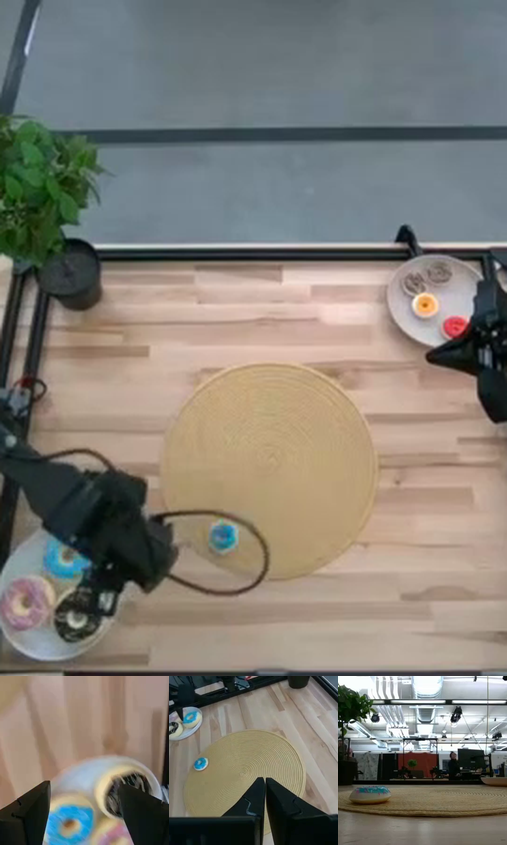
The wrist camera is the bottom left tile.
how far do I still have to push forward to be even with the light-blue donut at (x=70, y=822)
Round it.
7 cm
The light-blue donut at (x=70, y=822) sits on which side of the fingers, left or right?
Left
